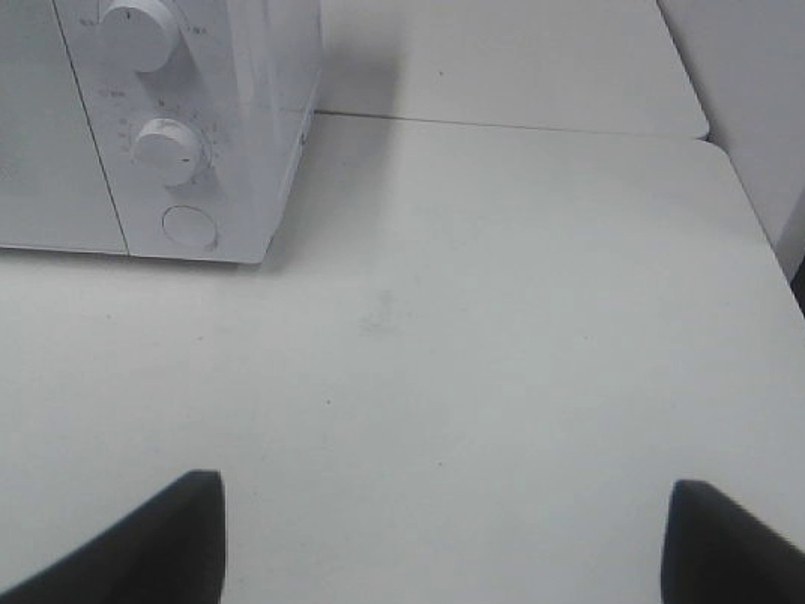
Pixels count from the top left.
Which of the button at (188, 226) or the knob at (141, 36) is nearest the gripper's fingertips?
The knob — that one's closer.
